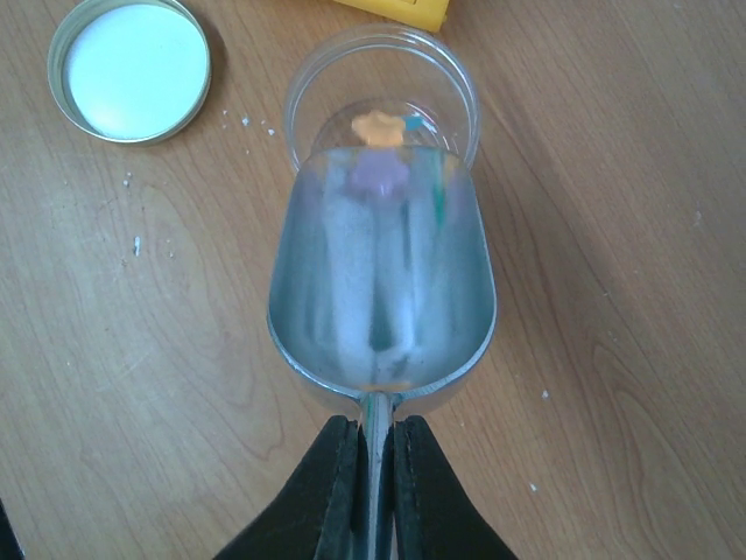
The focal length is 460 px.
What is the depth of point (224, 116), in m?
0.250
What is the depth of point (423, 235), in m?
0.122
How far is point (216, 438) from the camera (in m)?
0.237
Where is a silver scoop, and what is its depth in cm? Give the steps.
Location: (381, 317)
Edges: (281, 353), (483, 353)
Span in pixels = 483 − 281 = 202 px
Actual span ≈ 4.6 cm
Distance = focal length × actual span ÷ span in pixels = 460 × 4.6 ÷ 202 = 10.5 cm
